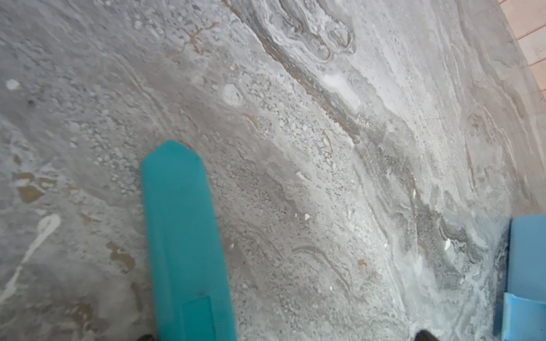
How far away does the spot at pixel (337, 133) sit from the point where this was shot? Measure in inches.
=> 6.6
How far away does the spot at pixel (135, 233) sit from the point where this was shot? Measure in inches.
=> 4.0
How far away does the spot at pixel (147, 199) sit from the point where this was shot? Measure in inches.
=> 3.9
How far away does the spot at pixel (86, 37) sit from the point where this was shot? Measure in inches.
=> 4.2
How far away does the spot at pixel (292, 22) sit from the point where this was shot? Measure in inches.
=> 6.4
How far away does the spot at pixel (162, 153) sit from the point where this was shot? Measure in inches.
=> 4.2
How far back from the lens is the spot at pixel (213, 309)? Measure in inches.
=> 3.8
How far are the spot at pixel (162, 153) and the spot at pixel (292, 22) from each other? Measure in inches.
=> 4.3
